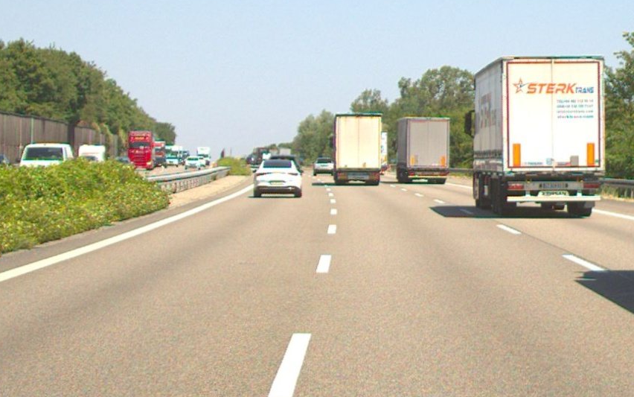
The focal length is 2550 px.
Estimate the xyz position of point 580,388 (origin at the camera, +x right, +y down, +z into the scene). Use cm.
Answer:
(174, 125, 1682)

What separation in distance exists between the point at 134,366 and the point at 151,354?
0.90 m

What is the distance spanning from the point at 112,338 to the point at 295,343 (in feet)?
5.87

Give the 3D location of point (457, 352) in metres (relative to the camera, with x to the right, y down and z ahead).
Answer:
(1.10, 1.20, 19.97)

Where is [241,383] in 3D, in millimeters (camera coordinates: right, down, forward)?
(-511, 1250, 17367)

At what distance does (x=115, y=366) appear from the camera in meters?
18.8

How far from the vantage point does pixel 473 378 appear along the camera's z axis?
17.9 m

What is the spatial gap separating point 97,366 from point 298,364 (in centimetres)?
149

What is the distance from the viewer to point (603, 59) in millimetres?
62708

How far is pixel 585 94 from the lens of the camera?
205ft

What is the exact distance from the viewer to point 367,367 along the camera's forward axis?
1872 cm

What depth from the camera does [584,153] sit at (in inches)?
2465

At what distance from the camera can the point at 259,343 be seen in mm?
20767

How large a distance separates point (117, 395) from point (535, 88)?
46.4 metres

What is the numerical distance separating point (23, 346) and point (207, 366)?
7.60 ft

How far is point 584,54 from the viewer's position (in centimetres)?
6251

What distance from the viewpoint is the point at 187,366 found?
18.8 m
